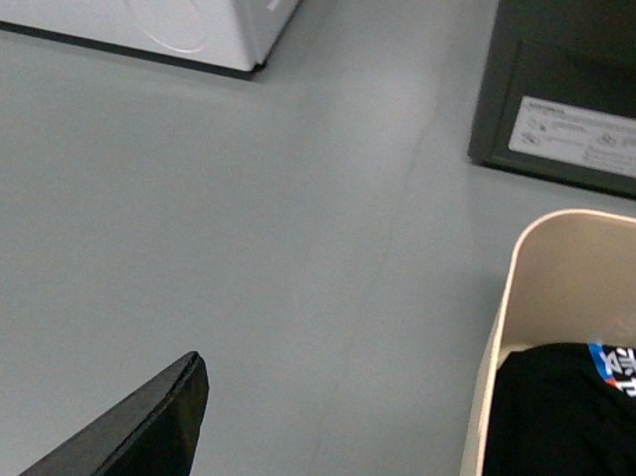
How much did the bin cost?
Can't tell from the photo.
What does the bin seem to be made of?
It seems to be made of plastic.
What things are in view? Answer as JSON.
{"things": ["grey floor", "white box-shaped object", "dark object with a white label", "cream bin", "black fabric item", "dark gripper part"]}
After a 100 mm push forward along its pointing axis, is the end effector still shy of the garment at <558, 475>?
Yes.
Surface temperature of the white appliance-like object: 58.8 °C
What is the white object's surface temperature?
58.8 °C
